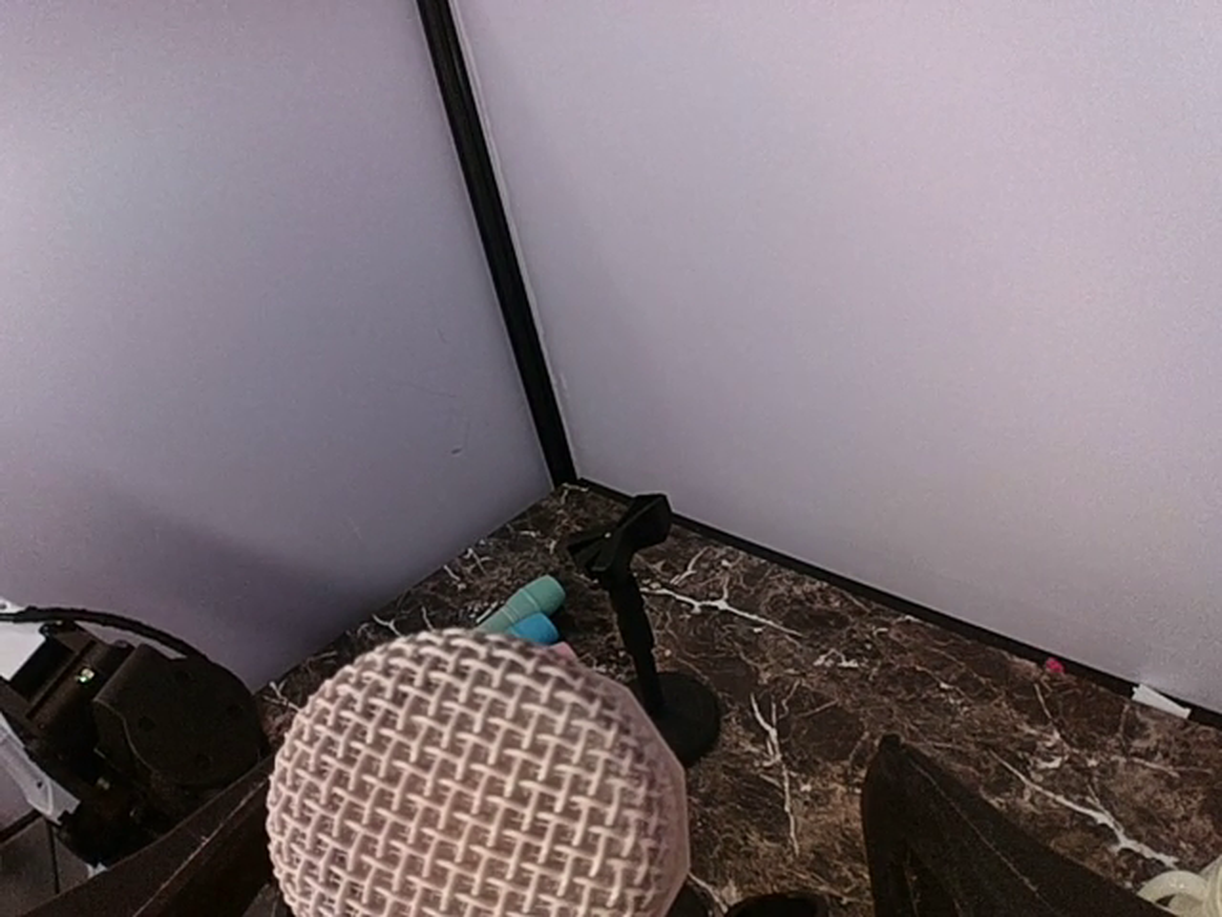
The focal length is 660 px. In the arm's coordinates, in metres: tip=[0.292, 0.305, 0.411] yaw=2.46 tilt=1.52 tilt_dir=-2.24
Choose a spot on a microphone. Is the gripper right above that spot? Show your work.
Microphone: pixel (464, 774)
Where the gripper would land: (596, 791)
Gap right in the picture ≈ -0.013 m
Gap up in the picture ≈ -0.011 m (measured in the arm's xy plane; from this camera angle, the point appears above the landing spot)
Picture right, in the arm's axes = (cos(yaw), sin(yaw)) = (cos(2.46), sin(2.46)) = (-0.777, 0.630)
Picture up, in the arm's axes = (-sin(yaw), cos(yaw)) = (-0.630, -0.777)
Move = gap right * picture right + gap up * picture up = -0.013 * (-0.777, 0.630) + (-0.011) * (-0.630, -0.777) = (0.017, 0.000) m
New position = tip + move = (0.292, 0.305) + (0.017, 0.000) = (0.309, 0.305) m
Distance to move = sqrt(0.017^2 + 0.000^2) = 0.017 m
Lined up (within 0.02 m)? 0.017 < 0.02, so yes
